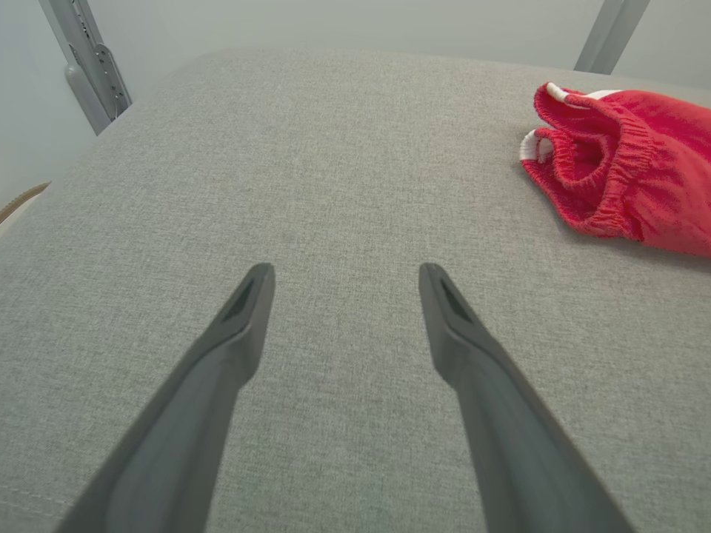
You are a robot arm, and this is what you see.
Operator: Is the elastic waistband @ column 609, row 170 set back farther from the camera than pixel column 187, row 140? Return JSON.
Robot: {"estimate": false}
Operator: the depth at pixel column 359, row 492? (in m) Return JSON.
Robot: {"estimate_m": 0.159}
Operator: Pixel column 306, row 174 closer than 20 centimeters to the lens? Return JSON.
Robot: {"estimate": false}
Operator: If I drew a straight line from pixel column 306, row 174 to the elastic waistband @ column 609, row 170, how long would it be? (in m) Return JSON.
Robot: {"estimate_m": 0.183}
